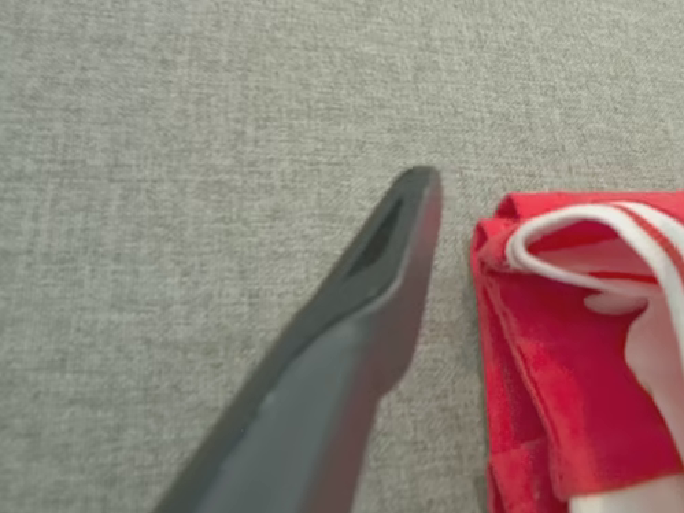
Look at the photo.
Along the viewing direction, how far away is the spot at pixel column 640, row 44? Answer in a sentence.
The spot at pixel column 640, row 44 lies at roughly 7.2 inches from the camera.
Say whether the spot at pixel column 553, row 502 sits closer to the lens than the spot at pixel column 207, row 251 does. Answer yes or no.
yes
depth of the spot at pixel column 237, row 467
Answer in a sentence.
The spot at pixel column 237, row 467 appears at a camera distance of 2.8 inches.
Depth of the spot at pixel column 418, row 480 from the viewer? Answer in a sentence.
The spot at pixel column 418, row 480 is at a depth of 4.9 inches.
